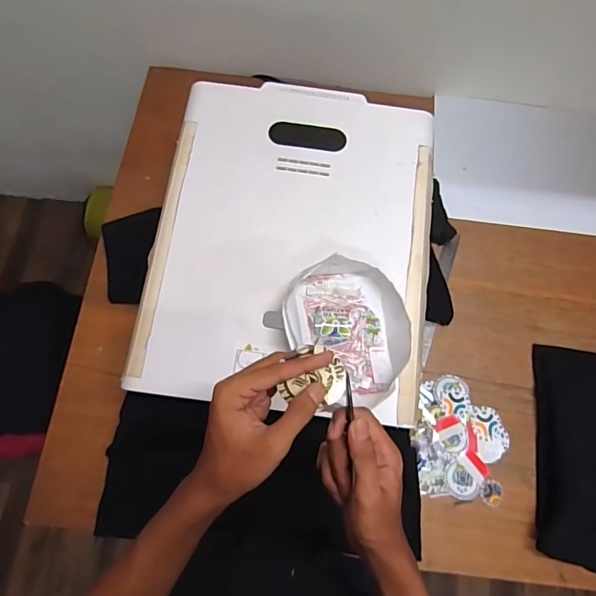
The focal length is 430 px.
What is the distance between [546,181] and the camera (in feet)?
2.982

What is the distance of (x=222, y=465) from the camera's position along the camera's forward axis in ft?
1.118

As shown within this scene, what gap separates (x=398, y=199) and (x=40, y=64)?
1546 millimetres

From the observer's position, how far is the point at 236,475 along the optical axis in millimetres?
339

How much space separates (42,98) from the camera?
1588 millimetres

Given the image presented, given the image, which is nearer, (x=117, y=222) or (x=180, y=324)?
(x=180, y=324)

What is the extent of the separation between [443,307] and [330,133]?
365 mm

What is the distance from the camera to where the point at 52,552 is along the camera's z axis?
1325 millimetres

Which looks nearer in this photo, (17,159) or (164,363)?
(164,363)

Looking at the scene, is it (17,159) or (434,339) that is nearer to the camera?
(434,339)

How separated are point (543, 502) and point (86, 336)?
814 mm

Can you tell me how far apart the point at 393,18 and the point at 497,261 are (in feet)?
1.889

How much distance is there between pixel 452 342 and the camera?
2.555 feet

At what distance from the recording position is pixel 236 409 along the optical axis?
1.135 feet

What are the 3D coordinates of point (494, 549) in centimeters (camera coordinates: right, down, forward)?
(31.4, 40.2, 68.7)

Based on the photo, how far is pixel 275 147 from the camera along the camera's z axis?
0.679 metres

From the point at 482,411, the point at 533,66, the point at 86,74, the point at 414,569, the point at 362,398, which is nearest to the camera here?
the point at 414,569

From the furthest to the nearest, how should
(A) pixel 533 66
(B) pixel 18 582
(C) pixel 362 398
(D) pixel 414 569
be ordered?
(B) pixel 18 582, (A) pixel 533 66, (C) pixel 362 398, (D) pixel 414 569

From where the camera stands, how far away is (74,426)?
70.3 cm

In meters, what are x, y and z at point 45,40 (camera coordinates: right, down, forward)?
(-0.900, -0.915, 1.527)

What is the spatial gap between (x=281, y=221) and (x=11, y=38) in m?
1.460

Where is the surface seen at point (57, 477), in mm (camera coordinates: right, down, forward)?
(-383, 285, 683)

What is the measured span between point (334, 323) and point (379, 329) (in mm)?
63
